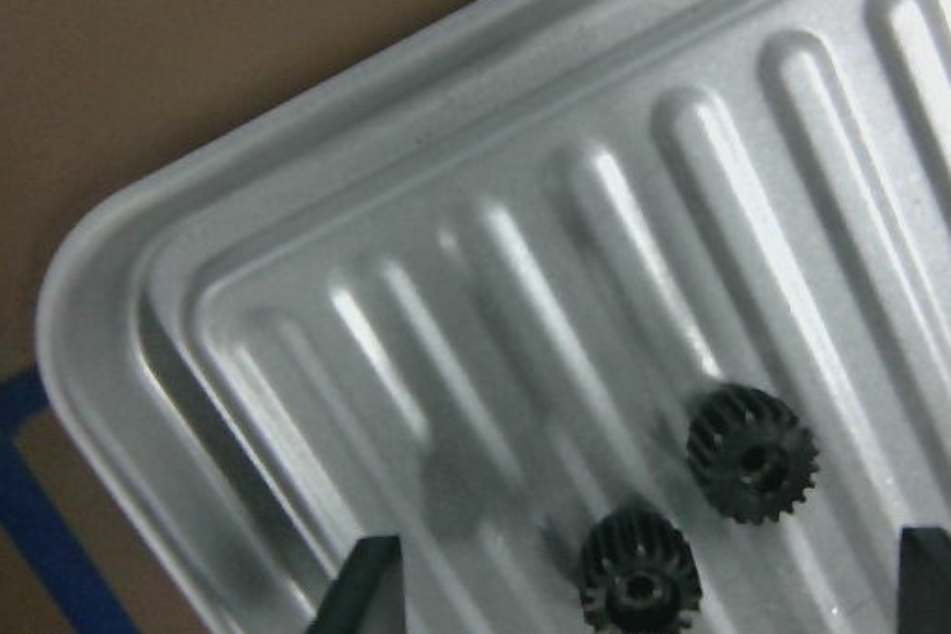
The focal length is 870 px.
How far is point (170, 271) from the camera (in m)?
0.14
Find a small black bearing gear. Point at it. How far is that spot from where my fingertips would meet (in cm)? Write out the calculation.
Where the fingertips would meet: pixel (645, 554), depth ≈ 16.0 cm
Small black bearing gear: pixel (642, 588), depth ≈ 15.8 cm
Ahead = object depth - fingertip depth = 15.8 - 16.0 = -0.2 cm
Right of the fingertips ≈ -0.1 cm
Down from the fingertips ≈ 0.5 cm
Total distance = √(ahead² + right² + down²) = √((-0.2)² + (-0.1)² + 0.5²) = 0.5 cm
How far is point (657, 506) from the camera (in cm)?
16.3
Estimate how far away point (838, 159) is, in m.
0.15
